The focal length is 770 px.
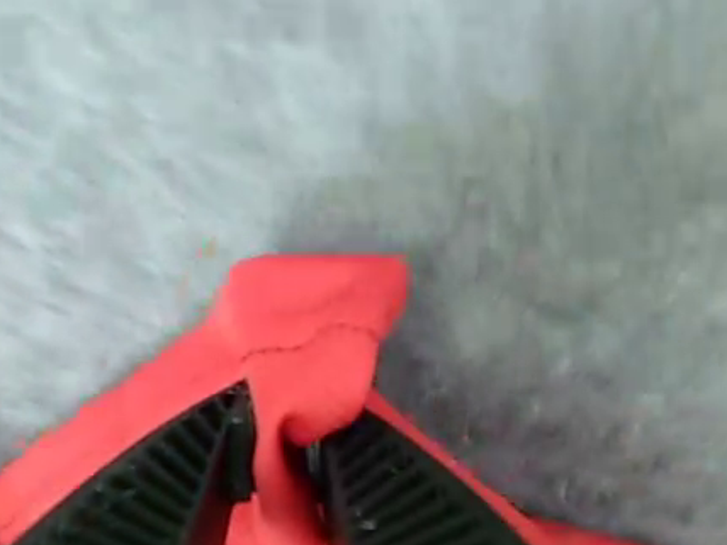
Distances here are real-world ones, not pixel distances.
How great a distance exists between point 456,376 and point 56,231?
3.35 inches

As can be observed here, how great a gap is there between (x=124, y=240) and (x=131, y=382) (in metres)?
0.03

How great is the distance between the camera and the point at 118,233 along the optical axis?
14.5 cm

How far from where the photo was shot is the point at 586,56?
0.411 feet

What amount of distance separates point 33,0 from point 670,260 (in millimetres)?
119

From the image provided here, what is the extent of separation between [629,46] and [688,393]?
76 millimetres

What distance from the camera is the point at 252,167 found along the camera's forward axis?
0.447 feet

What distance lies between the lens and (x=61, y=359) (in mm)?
162

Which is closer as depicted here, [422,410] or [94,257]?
[94,257]

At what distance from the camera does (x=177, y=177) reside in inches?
5.42

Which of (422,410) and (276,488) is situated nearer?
(276,488)

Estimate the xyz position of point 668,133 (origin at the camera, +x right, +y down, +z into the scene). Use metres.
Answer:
(0.050, -0.023, 0.133)

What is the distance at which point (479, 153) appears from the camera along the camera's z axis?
0.442ft

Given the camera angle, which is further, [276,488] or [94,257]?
[94,257]

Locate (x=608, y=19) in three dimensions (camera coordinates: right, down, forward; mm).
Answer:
(38, -39, 122)

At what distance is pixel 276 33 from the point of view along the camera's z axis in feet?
0.40

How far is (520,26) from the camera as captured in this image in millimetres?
122

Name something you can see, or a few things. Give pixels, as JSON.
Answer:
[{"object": "red shirt", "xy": [306, 337]}]
